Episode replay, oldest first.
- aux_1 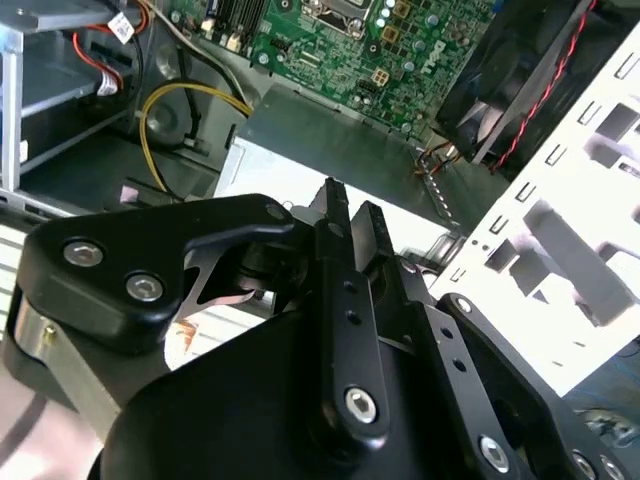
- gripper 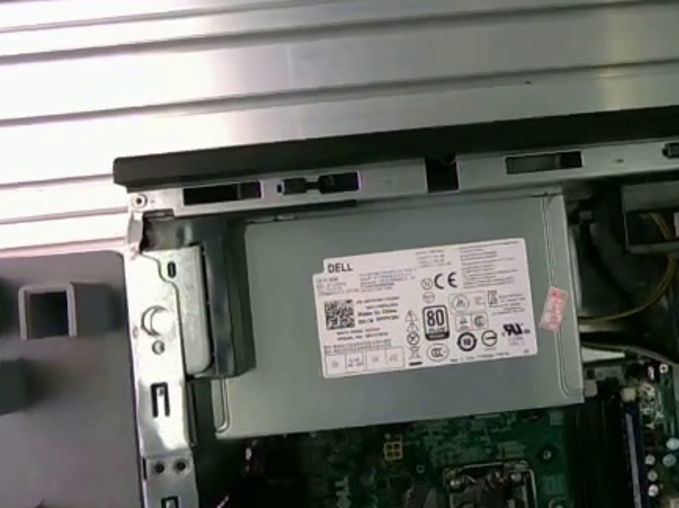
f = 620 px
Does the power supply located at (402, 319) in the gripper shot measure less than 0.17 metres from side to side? Yes.
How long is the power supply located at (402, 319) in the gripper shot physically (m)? Roughly 0.116 metres.
